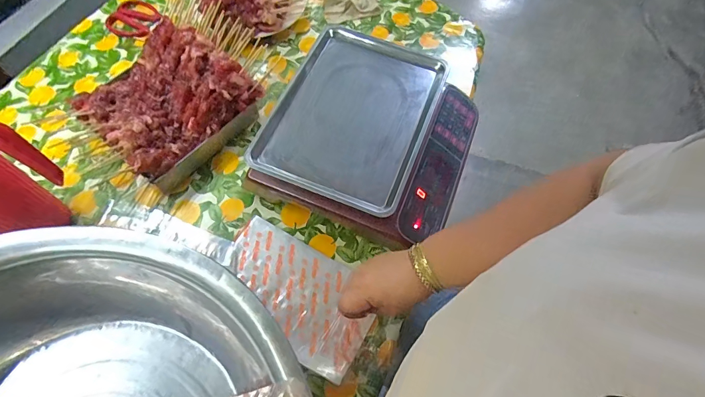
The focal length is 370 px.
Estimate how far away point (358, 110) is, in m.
0.595
